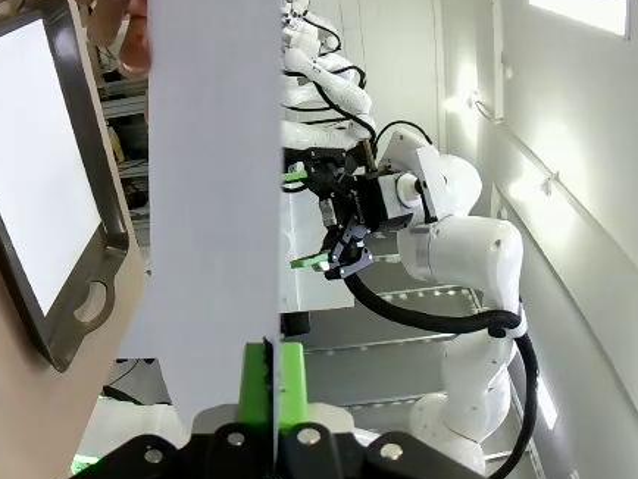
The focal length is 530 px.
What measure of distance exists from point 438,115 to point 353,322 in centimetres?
213.6

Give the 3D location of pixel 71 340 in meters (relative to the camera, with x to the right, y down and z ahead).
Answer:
(-0.289, 0.123, 0.573)

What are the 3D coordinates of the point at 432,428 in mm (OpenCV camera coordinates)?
(208, 337, 900)

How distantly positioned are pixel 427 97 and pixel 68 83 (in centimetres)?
463.8

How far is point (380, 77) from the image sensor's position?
15.546 feet

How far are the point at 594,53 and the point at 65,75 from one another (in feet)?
8.921

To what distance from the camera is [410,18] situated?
4.491m

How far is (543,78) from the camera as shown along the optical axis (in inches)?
121.68

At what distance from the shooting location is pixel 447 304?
5040 millimetres

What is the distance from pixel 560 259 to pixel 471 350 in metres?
2.739

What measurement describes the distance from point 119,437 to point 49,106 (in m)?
0.537

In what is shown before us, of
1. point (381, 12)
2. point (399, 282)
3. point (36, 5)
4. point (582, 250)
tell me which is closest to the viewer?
point (36, 5)

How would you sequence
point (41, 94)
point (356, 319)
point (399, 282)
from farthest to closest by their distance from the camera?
point (399, 282), point (356, 319), point (41, 94)

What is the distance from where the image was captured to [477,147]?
4.431 meters

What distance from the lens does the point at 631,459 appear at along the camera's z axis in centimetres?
240.0

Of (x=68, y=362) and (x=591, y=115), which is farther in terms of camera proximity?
(x=591, y=115)

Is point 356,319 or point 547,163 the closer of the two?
point 547,163

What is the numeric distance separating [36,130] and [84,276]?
20.8cm

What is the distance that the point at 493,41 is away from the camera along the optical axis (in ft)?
11.939

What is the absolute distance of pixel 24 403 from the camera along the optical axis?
0.482 metres

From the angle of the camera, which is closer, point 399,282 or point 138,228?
point 138,228

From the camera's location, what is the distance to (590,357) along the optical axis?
9.423 feet

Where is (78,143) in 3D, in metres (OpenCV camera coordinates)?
(-0.317, -0.126, 0.646)
